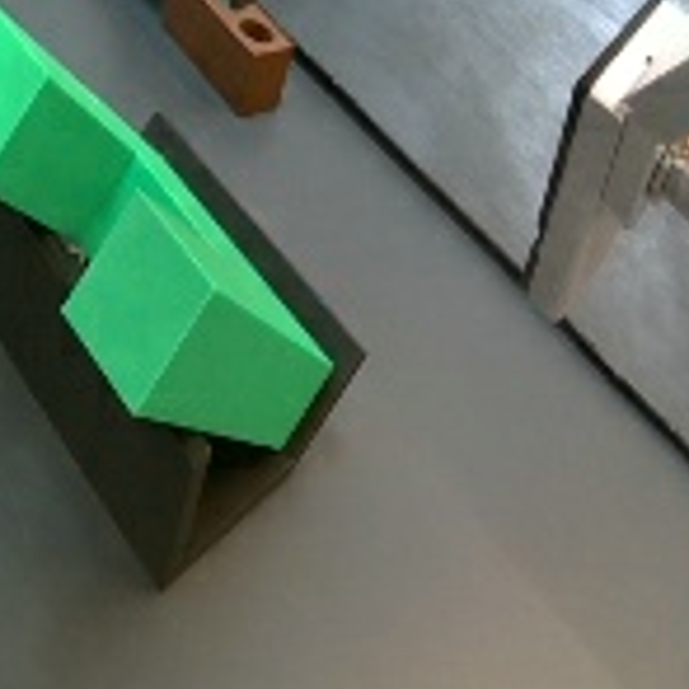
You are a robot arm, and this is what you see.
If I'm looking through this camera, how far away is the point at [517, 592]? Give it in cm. 28.0
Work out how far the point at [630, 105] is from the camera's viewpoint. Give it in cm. 9.7
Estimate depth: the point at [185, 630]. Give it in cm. 22.7
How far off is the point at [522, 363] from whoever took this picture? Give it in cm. 35.9
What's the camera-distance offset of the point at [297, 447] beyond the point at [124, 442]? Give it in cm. 4.5
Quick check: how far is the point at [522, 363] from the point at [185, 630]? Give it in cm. 19.6
